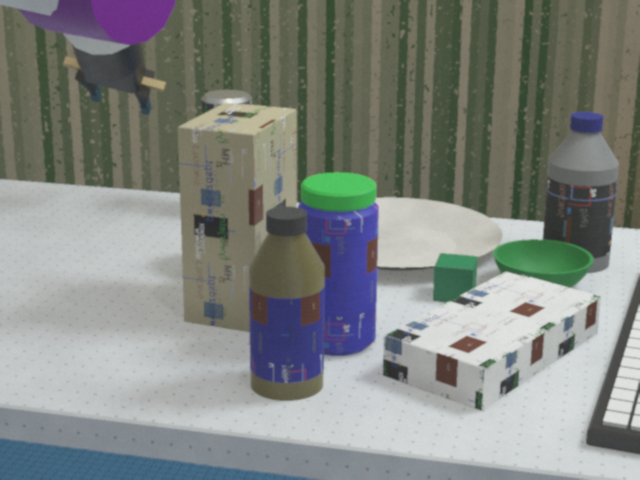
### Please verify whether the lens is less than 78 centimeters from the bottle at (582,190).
no

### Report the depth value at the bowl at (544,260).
~114.8 centimeters

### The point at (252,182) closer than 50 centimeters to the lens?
no

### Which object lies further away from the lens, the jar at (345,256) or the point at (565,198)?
the point at (565,198)

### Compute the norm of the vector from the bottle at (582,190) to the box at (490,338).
~26.0 centimeters

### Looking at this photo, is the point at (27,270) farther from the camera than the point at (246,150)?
yes

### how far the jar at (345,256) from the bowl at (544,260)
~28.4 centimeters

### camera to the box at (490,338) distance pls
~92.5 centimeters

